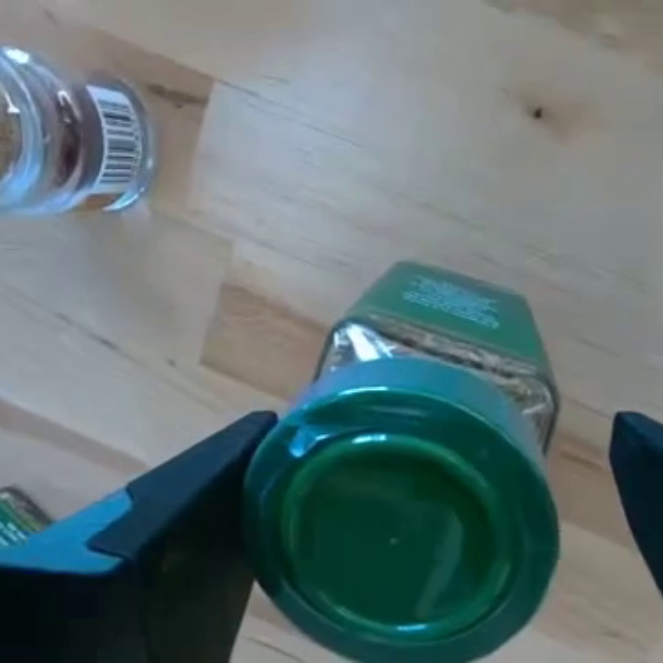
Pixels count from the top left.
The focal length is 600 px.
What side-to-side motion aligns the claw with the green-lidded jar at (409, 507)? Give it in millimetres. left 8 millimetres
